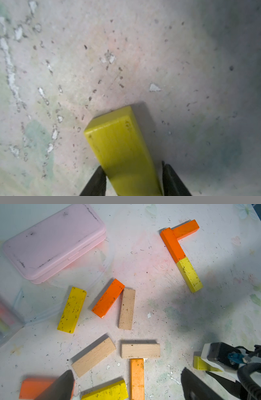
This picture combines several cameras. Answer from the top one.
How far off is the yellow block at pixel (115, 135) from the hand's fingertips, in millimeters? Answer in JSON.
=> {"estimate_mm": 35}
